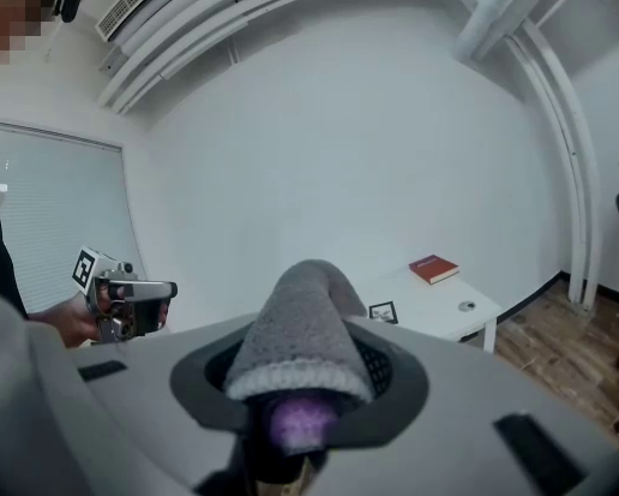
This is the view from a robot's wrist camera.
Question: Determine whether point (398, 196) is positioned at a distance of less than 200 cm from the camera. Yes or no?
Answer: yes

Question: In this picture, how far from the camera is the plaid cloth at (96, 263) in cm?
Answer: I can't answer that: there isn't a plaid cloth in the photo.

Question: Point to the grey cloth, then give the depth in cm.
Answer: (299, 333), 6.0 cm

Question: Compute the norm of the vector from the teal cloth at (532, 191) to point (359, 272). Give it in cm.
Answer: I can't see the teal cloth here.

